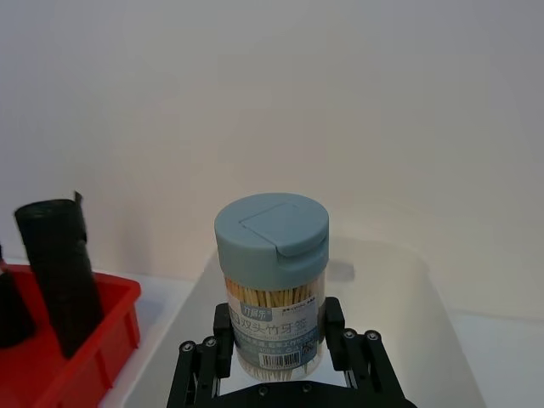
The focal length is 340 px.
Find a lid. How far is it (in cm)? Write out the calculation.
Pixel: (273, 234)
Edge pixels: (217, 241), (327, 241)
Size in pixels = 327 - 217 = 110 px
True size ~ 4.2 cm
Distance from the camera = focal length * true size / size in pixels = 340 * 4.2 / 110 = 13.0 cm
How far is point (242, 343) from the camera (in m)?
0.142
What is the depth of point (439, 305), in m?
0.276
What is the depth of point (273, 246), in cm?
11.4
